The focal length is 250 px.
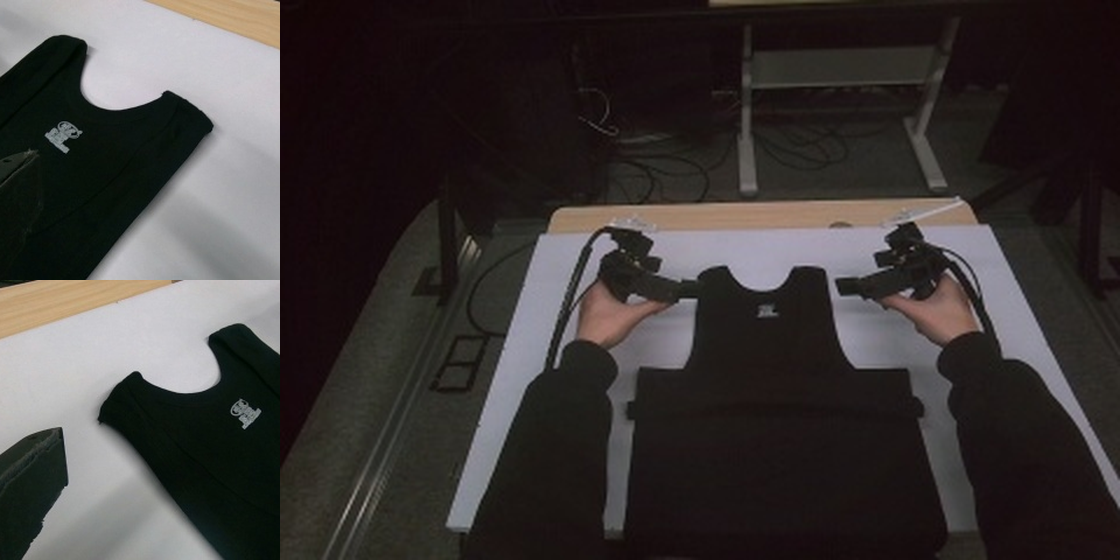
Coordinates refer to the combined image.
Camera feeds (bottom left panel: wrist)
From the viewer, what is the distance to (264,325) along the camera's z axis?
1.028ft

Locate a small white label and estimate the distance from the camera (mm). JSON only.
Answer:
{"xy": [245, 413], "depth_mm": 223}

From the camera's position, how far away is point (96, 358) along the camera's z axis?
0.234 meters

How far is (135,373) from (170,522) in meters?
0.120

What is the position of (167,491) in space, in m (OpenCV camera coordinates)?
(0.020, 0.050, 0.176)

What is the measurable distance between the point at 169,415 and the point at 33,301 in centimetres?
21.1

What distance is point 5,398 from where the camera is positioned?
19.8 cm

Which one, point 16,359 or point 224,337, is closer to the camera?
point 16,359

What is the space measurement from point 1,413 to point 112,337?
0.121 m

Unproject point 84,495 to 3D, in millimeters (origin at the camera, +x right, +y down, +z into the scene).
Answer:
(-35, 49, 168)

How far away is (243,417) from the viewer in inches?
8.70

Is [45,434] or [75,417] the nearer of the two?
[45,434]

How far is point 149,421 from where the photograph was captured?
19.8cm

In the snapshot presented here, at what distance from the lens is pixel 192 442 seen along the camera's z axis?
0.646 ft

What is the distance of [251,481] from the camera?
0.188 m

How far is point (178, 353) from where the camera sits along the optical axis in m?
0.255

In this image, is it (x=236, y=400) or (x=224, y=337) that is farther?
(x=224, y=337)

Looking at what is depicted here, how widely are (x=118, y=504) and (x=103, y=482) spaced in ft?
0.059
